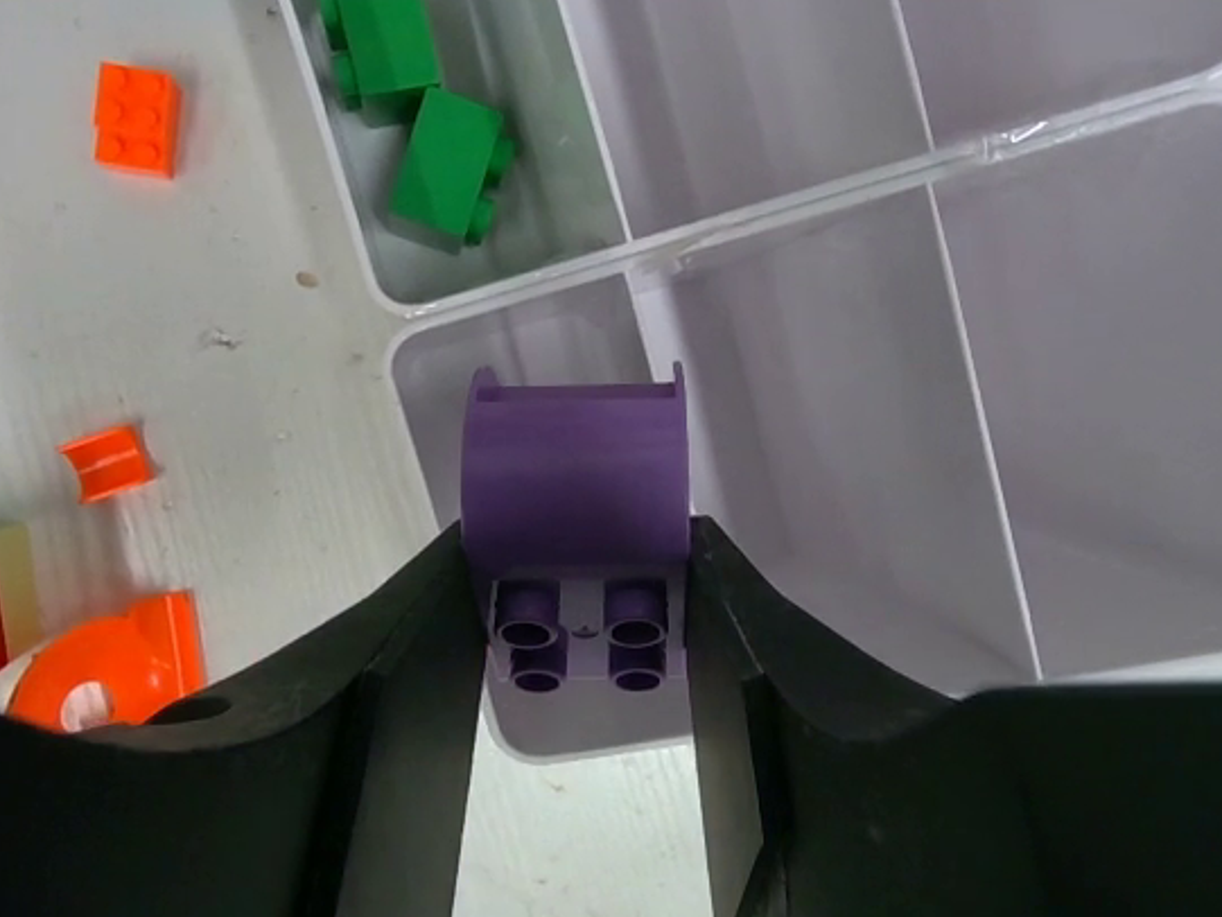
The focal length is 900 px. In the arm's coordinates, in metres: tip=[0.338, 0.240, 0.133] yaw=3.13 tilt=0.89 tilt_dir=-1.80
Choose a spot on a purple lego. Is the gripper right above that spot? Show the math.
Purple lego: at (577, 473)
Spot straight below the gripper: (587, 539)
Error right in the picture: about -0.006 m
Error up in the picture: about 0.013 m
Picture right, in the arm's axes = (cos(yaw), sin(yaw)) = (cos(3.13), sin(3.13)) = (-1.000, 0.012)
Picture up, in the arm's axes = (-sin(yaw), cos(yaw)) = (-0.012, -1.000)
Move = error right * picture right + error up * picture up = -0.006 * (-1.000, 0.012) + 0.013 * (-0.012, -1.000) = (0.006, -0.013) m
Goal = tip + move = (0.338, 0.240) + (0.006, -0.013) = (0.344, 0.227) m
Distance to move = sqrt(0.006^2 + (-0.013)^2) = 0.014 m
Lined up (within 0.02 m)? 0.014 < 0.02, so yes
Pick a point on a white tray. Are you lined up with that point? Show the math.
White tray: at (893, 152)
Spot straight below the gripper: (587, 539)
Error right in the picture: about 0.058 m
Error up in the picture: about 0.068 m
Picture right, in the arm's axes = (cos(yaw), sin(yaw)) = (cos(3.13), sin(3.13)) = (-1.000, 0.012)
Picture up, in the arm's axes = (-sin(yaw), cos(yaw)) = (-0.012, -1.000)
Move = error right * picture right + error up * picture up = 0.058 * (-1.000, 0.012) + 0.068 * (-0.012, -1.000) = (-0.059, -0.067) m
Goal = tip + move = (0.338, 0.240) + (-0.059, -0.067) = (0.279, 0.173) m
Distance to move = sqrt((-0.059)^2 + (-0.067)^2) = 0.089 m
Lined up (within 0.02 m)? 0.089 >= 0.02, so no
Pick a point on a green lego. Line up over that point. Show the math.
Green lego: at (371, 1)
Spot straight below the gripper: (587, 539)
Error right in the picture: about -0.034 m
Error up in the picture: about 0.118 m
Picture right, in the arm's axes = (cos(yaw), sin(yaw)) = (cos(3.13), sin(3.13)) = (-1.000, 0.012)
Picture up, in the arm's axes = (-sin(yaw), cos(yaw)) = (-0.012, -1.000)
Move = error right * picture right + error up * picture up = -0.034 * (-1.000, 0.012) + 0.118 * (-0.012, -1.000) = (0.033, -0.118) m
Goal = tip + move = (0.338, 0.240) + (0.033, -0.118) = (0.371, 0.122) m
Distance to move = sqrt(0.033^2 + (-0.118)^2) = 0.123 m
Lined up already (within 0.02 m)? 0.123 >= 0.02, so no
